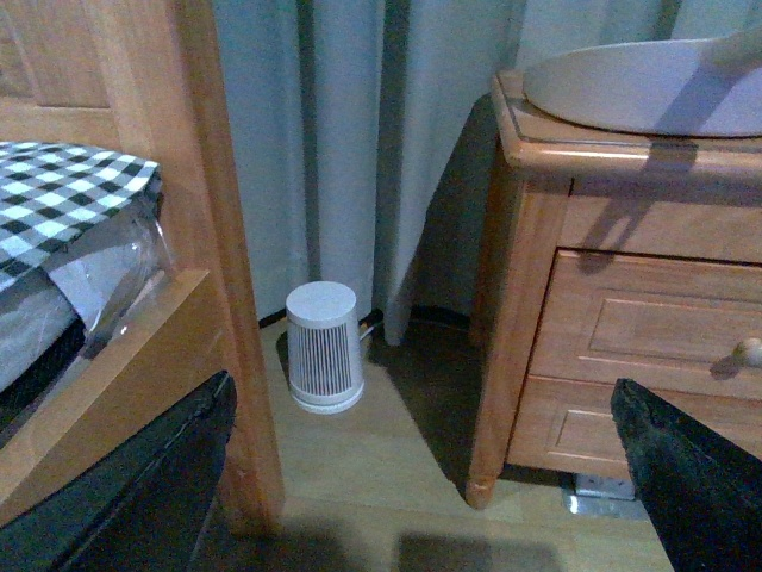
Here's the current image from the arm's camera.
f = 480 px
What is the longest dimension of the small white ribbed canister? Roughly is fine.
229 mm.

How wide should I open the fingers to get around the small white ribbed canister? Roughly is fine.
122 mm.

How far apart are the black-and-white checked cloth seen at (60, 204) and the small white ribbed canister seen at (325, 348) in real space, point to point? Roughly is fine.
524 mm.

